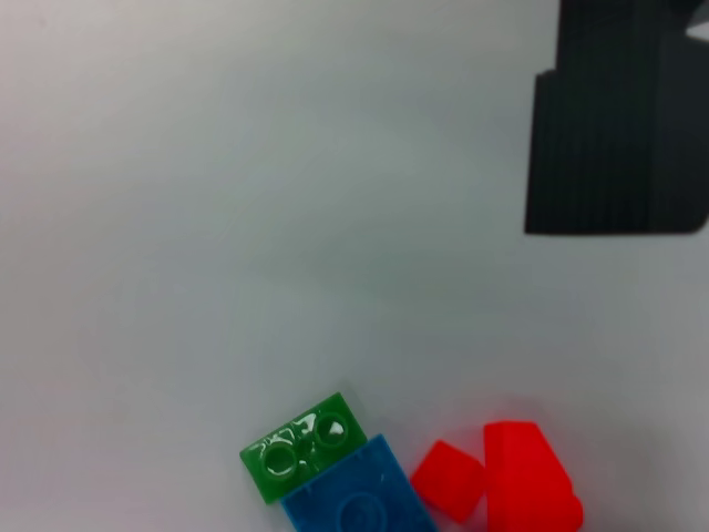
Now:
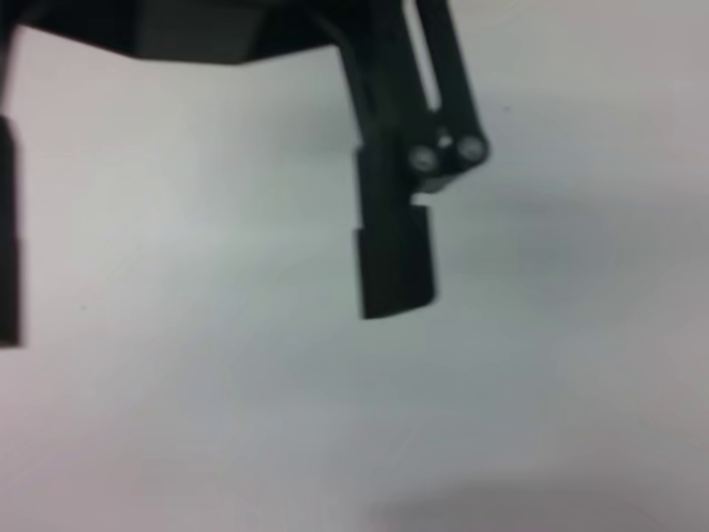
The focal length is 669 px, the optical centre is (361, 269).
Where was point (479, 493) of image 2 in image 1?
[465, 304]
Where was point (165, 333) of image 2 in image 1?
[135, 70]
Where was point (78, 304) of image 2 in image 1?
[32, 16]
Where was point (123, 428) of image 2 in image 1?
[77, 170]
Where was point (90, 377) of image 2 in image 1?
[41, 105]
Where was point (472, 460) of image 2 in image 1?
[464, 269]
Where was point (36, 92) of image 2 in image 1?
out of view
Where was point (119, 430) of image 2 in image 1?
[72, 171]
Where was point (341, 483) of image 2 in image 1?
[320, 270]
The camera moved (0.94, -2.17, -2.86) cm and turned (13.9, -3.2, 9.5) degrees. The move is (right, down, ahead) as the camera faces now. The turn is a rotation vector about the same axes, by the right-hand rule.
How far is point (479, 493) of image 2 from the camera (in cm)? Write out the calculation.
Match in image 1: (465, 304)
Lens distortion: small
Corrected for the turn = (465, 304) rotated by (-13.9, 3.2, -9.5) degrees = (527, 451)
Disparity in x = 527 - 479 = 48 px
Pixels from centre = 527 - 361 = 166 px
Depth = (focal length * move right - pixels from centre * move ahead) / disparity = (669 * 0.94 - 166 * (-2.86)) / 48 = (628.86 - (-474.76)) / 48 = 1103.62 / 48 = 23.0 cm
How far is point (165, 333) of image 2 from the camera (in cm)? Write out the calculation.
Match in image 1: (135, 70)
Lens distortion: small
Corrected for the turn = (135, 70) rotated by (-13.9, 3.2, -9.5) degrees = (168, 274)
Disparity in y = 274 - 333 = -59 px
Pixels from centre = 274 - 269 = 5 px
Depth = (focal length * move down - pixels from centre * move ahead) / disparity = (669 * (-2.17) - 5 * (-2.86)) / (-59) = (-1451.73 - (-14.3)) / (-59) = -1437.43 / (-59) = 24.4 cm
